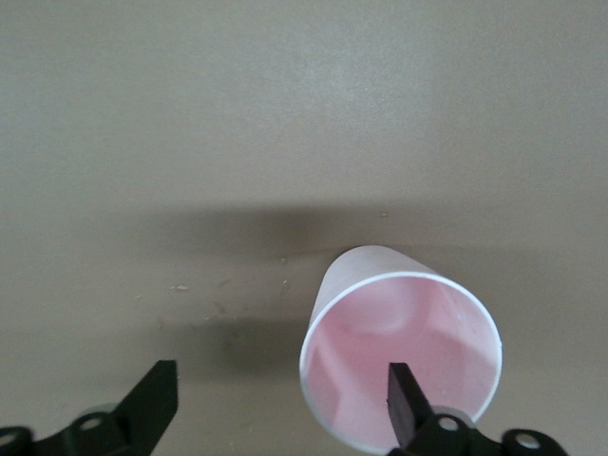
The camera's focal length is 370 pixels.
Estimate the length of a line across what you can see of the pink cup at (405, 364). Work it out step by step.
Real size ≈ 8.0 cm
Endpoints: (311, 317), (487, 405)
Size in the image = √((487 − 311)² + (405 − 317)²) = 197 px
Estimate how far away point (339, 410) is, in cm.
16.1
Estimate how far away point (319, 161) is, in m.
0.198
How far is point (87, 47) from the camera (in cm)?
18.3
